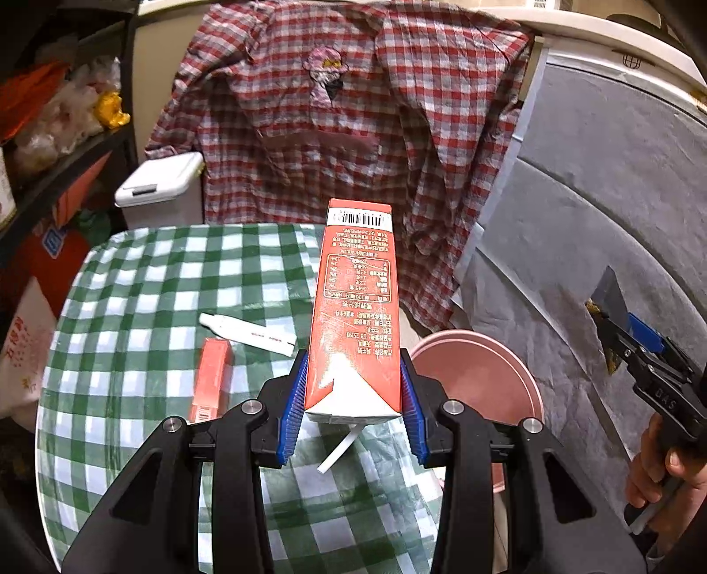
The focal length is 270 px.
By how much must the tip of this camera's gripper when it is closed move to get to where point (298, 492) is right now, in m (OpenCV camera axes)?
(-0.049, 0.145, 0.054)

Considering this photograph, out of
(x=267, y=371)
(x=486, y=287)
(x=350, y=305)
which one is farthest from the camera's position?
(x=486, y=287)

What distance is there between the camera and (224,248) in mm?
381

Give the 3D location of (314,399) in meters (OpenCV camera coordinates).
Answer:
(-0.015, 0.043, 0.096)

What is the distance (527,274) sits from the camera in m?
0.380

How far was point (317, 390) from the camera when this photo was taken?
0.321ft

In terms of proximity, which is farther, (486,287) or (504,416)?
(486,287)

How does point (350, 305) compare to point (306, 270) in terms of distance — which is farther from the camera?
point (306, 270)

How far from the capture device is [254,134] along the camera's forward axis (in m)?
0.603

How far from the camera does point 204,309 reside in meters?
0.300

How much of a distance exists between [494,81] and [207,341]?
563mm

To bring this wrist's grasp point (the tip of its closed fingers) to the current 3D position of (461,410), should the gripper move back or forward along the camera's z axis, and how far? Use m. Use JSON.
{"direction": "back", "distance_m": 0.058}

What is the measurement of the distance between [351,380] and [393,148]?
0.551 metres

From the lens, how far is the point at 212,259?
361 millimetres

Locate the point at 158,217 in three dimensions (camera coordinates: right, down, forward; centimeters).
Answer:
(-43.5, -15.5, 47.5)

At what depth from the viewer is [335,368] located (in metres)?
0.102

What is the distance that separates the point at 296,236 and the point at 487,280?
1.150 feet

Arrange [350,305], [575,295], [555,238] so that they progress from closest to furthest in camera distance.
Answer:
[350,305], [575,295], [555,238]

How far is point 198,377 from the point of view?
21.0 centimetres

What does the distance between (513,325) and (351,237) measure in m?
0.403

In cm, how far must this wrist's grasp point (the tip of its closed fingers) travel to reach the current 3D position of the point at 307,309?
21.0

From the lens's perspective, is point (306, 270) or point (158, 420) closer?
point (158, 420)

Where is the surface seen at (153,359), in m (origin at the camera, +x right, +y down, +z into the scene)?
(-0.225, 0.080, 0.236)

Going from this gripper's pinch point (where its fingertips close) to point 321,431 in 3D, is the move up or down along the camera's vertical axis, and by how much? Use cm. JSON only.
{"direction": "down", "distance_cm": 10.2}

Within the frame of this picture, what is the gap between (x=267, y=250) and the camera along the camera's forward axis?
15.62 inches

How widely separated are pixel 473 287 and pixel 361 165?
0.360 meters
